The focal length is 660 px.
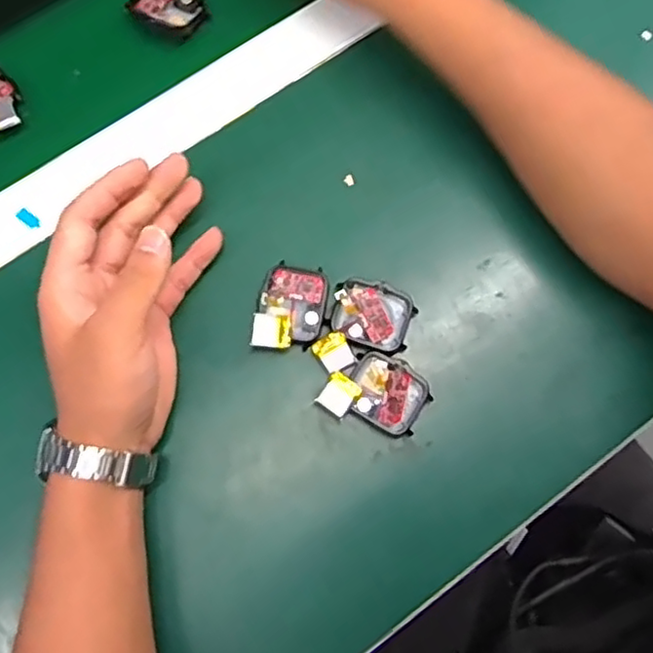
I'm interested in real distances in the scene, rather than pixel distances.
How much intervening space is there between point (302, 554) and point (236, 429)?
7.8cm

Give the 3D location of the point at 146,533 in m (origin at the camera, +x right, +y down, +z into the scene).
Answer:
(-0.094, 0.109, 0.345)

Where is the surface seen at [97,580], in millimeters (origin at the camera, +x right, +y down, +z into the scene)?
(-107, 118, 306)

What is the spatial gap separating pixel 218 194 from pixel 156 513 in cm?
18.8

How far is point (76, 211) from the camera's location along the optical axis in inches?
12.55

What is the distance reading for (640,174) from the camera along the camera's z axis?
34.0 cm

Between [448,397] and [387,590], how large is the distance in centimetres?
11.1

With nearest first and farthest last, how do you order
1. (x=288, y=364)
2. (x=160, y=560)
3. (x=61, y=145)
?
(x=160, y=560) → (x=288, y=364) → (x=61, y=145)

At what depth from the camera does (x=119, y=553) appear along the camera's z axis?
0.315 meters

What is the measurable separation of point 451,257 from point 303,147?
4.48 inches

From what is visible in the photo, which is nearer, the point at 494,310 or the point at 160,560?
the point at 160,560

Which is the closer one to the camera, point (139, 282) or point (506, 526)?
point (139, 282)

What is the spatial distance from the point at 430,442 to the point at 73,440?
0.189 meters

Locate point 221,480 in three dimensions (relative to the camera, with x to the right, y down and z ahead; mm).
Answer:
(-58, 85, 362)

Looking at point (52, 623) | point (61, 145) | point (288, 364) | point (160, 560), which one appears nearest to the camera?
point (52, 623)

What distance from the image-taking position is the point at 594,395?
1.241 feet

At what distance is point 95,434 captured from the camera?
1.016 feet

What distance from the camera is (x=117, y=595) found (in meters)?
0.311

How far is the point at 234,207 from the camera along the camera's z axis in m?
0.400

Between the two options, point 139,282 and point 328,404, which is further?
point 328,404

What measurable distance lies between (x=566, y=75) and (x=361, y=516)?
26.4 cm

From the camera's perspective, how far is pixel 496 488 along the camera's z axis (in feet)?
1.192

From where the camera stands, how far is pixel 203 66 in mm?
430
